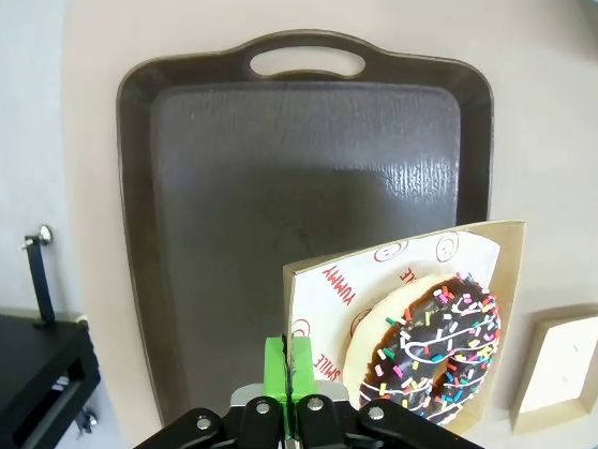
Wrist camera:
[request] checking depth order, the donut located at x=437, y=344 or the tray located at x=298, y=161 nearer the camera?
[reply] The donut
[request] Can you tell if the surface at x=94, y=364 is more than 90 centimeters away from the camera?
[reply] Yep
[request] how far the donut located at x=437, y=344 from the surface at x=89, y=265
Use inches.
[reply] Approx. 11.7 inches
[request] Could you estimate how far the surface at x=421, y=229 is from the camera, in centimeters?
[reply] Approx. 31.2 centimeters
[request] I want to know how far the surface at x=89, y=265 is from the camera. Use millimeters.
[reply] Approx. 316 millimeters
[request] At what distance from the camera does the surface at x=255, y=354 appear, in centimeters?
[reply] Approx. 33.3 centimeters
